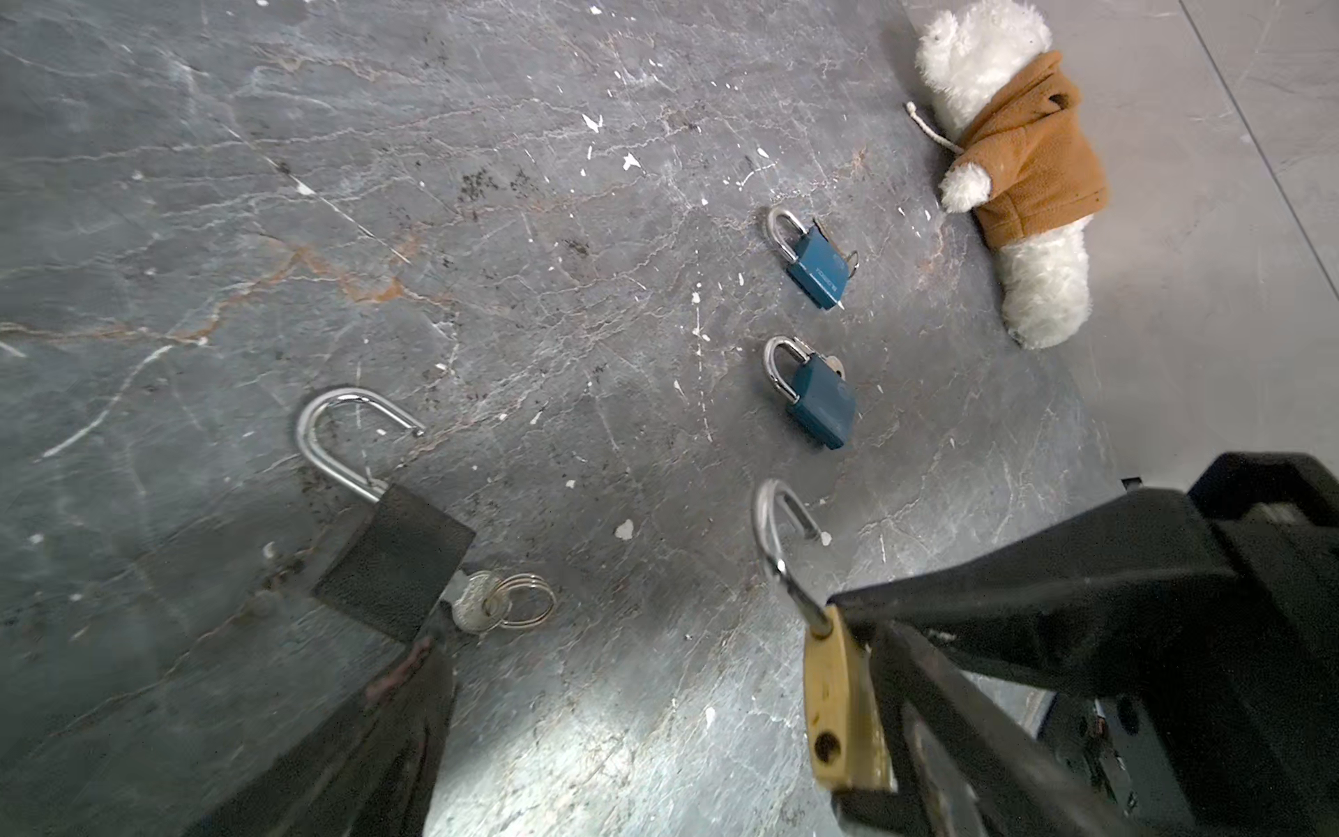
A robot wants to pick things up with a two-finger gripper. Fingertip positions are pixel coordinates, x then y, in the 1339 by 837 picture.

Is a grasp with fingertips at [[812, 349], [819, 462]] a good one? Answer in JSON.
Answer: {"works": true}

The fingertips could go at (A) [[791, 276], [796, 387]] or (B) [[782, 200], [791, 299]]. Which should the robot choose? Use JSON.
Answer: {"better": "B", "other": "finger_hits_object"}

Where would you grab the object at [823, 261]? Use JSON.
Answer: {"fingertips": [[795, 308], [809, 223]]}

